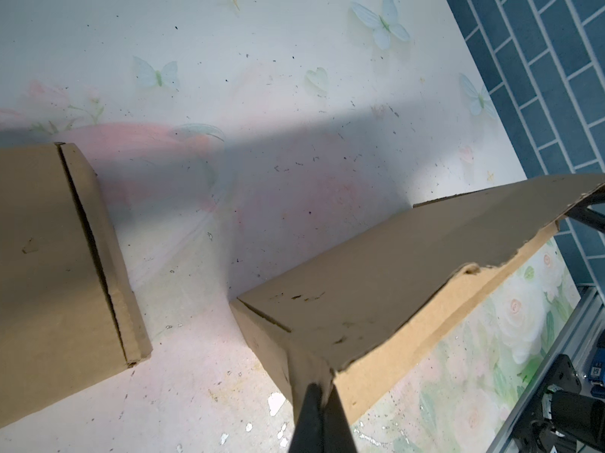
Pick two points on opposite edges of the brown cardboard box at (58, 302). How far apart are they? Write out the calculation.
Physical size ≈ 16.6 cm
Edges: (58, 144), (58, 399)
Size in pixels = 399 − 144 = 255 px
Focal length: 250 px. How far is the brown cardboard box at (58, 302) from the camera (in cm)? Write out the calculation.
Depth = focal length × physical size ÷ size in pixels = 250 × 16.6 ÷ 255 = 16.3 cm
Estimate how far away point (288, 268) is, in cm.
29.3
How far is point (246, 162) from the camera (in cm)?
29.4
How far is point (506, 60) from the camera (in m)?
0.55
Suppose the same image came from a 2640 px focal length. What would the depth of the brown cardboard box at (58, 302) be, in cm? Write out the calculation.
Depth = focal length × physical size ÷ size in pixels = 2640 × 16.6 ÷ 255 = 171.9 cm
